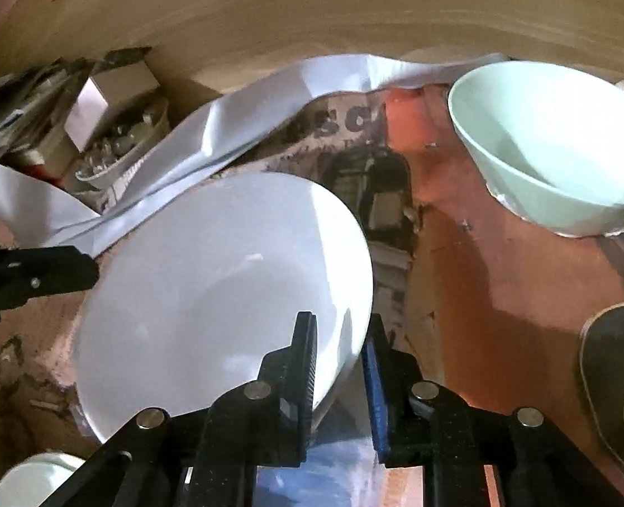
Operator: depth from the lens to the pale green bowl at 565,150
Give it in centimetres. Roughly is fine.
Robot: It's roughly 17 centimetres from the lens.
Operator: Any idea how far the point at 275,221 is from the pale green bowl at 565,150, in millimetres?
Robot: My estimate is 190 millimetres.
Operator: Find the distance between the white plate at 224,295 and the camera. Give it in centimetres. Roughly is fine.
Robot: 18 centimetres.
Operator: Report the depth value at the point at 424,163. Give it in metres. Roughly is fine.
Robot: Looks like 0.21 metres.
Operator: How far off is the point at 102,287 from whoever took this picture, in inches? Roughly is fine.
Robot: Roughly 6 inches from the viewpoint.
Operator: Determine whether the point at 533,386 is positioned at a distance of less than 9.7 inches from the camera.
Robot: yes
